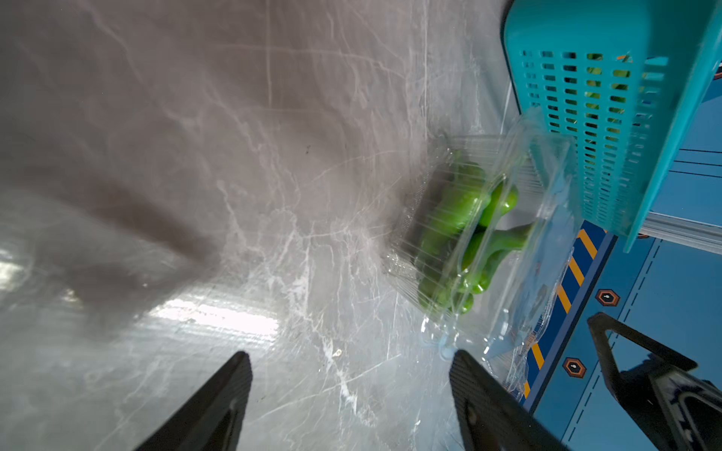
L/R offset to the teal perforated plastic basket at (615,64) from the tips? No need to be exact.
Right by 15 centimeters.
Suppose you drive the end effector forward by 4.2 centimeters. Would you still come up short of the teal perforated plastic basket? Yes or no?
Yes.
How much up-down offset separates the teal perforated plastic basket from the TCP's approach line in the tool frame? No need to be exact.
Up by 10 centimeters.
